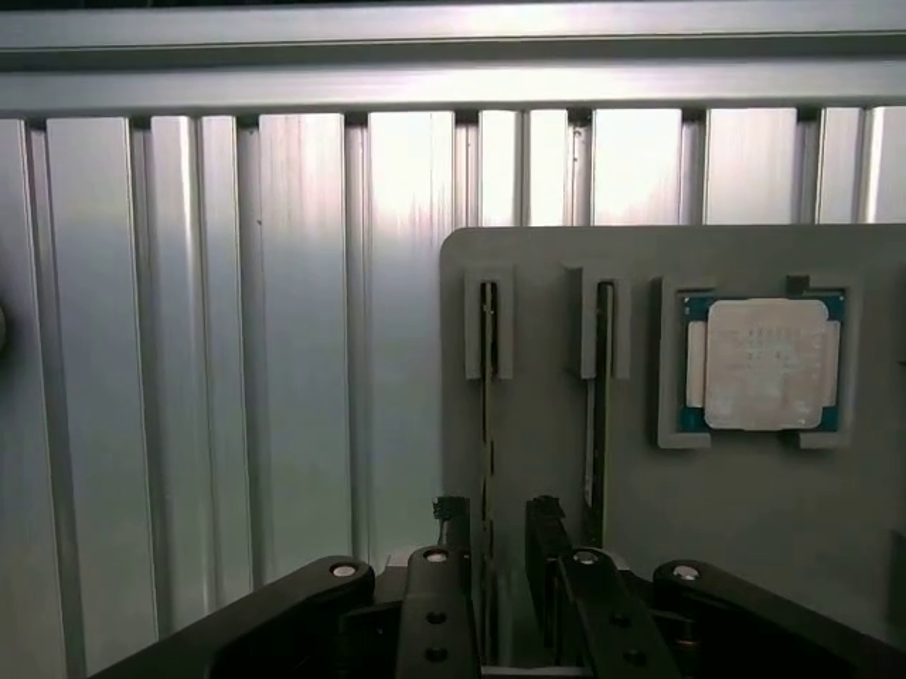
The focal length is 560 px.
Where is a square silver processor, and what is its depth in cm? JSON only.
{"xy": [766, 381], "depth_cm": 17.7}
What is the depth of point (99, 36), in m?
0.195
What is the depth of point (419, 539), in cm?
20.6
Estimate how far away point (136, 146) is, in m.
0.202
